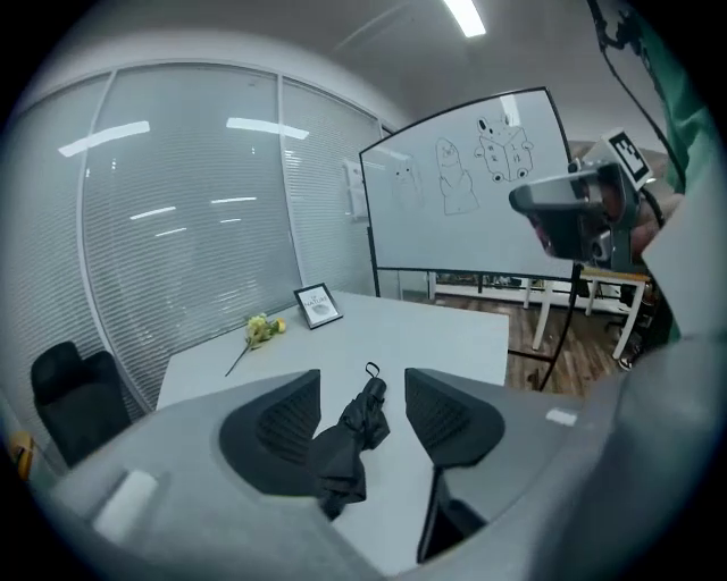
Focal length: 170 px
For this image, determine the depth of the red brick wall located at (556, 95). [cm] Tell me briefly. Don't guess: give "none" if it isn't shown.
none
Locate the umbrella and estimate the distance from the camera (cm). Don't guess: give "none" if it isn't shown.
(353, 437), 21.3 centimeters
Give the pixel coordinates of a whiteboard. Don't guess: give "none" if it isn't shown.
(466, 183)
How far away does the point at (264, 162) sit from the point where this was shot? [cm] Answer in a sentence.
As far as I can tell, the point at (264, 162) is 77.8 centimeters from the camera.
